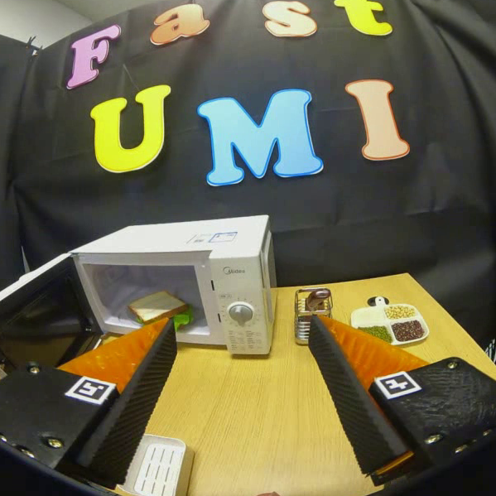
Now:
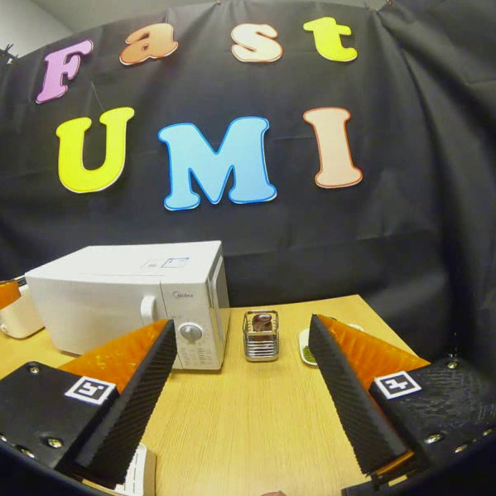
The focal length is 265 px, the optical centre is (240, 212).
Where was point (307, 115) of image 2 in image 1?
[349, 87]
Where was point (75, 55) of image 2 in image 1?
[103, 40]
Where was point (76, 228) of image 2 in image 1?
[115, 209]
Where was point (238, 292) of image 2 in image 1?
[286, 271]
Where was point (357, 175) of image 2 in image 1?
[404, 147]
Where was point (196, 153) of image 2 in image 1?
[238, 127]
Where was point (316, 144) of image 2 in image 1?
[361, 116]
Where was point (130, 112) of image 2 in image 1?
[166, 89]
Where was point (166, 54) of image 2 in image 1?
[198, 32]
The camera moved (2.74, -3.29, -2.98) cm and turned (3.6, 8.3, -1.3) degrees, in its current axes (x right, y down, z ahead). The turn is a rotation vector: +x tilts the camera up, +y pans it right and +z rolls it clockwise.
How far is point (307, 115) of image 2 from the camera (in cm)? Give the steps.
Match in image 1: (349, 87)
Lens distortion: too large to triangulate
Estimated depth ≈ 80.0 cm
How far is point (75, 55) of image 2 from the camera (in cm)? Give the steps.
Match in image 1: (103, 40)
Lens distortion: too large to triangulate
Estimated depth ≈ 76.3 cm
